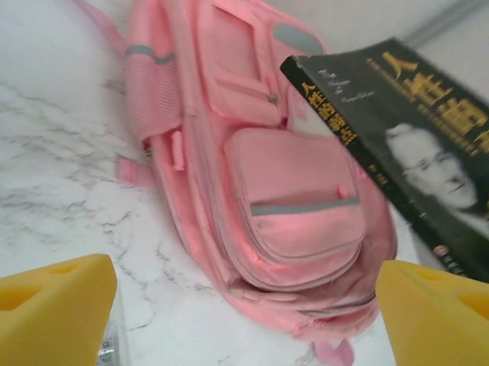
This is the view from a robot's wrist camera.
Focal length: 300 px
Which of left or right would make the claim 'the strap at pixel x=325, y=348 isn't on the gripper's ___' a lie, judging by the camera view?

Right

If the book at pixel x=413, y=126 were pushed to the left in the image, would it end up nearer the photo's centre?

Yes

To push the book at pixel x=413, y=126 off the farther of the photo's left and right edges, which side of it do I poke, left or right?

Right

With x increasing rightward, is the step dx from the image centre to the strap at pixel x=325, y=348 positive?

Yes

